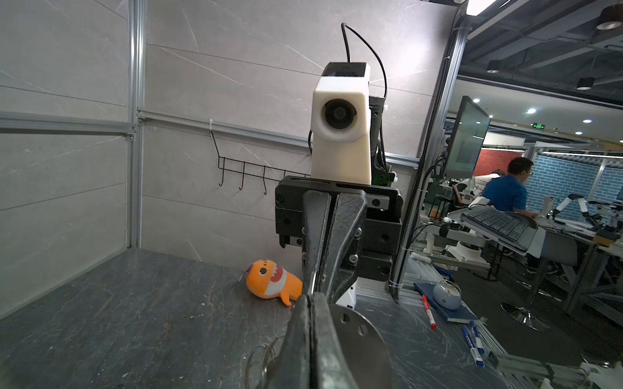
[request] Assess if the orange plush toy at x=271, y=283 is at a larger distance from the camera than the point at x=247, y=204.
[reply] No.
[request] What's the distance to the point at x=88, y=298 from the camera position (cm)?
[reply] 58.0 cm.
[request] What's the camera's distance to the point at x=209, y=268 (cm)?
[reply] 78.5 cm.
